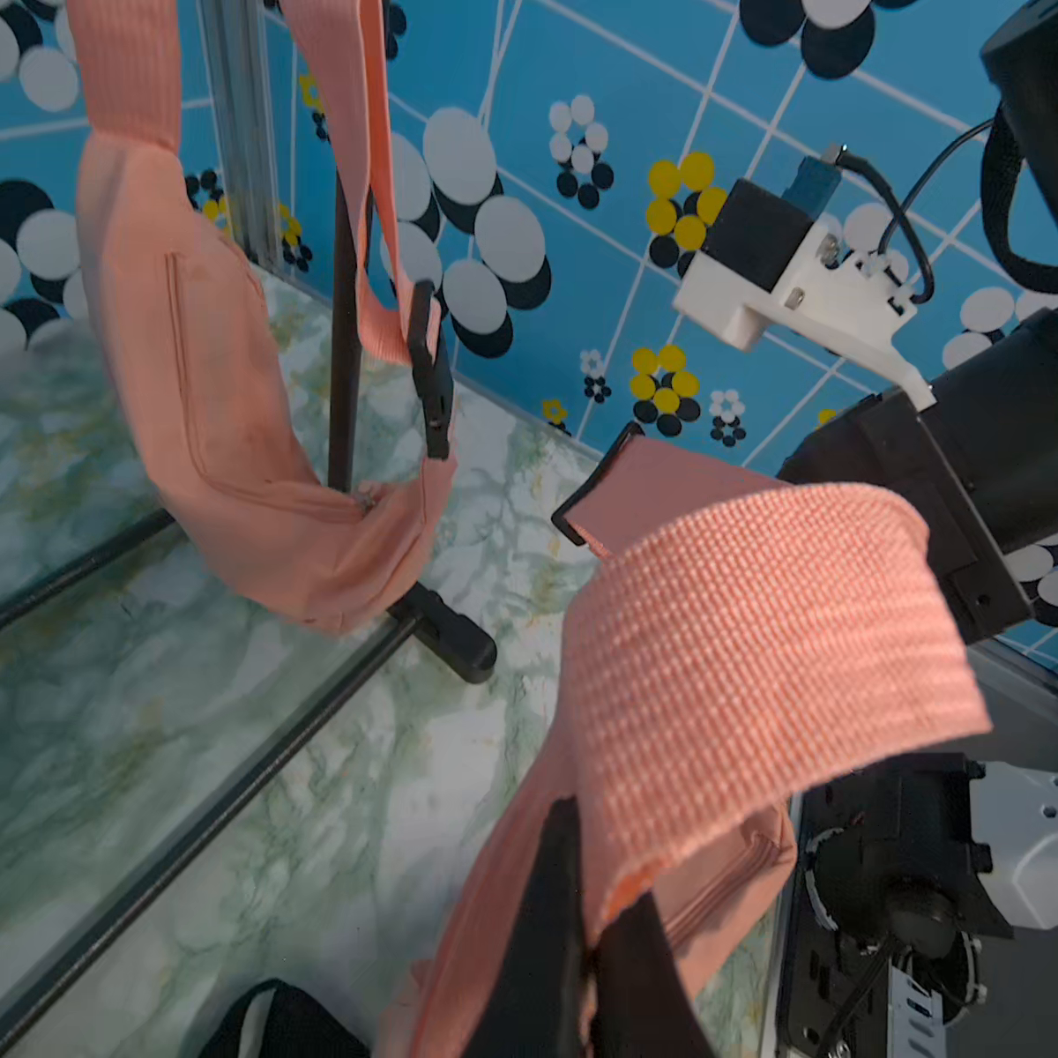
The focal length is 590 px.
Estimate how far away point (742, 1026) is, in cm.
37.0
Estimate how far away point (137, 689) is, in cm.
37.6
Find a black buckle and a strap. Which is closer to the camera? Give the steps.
Black buckle: at (432, 368), depth ≈ 26.3 cm
Strap: at (355, 126), depth ≈ 19.0 cm
Depths: 19.0 < 26.3
Answer: strap
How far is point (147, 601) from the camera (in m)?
0.41
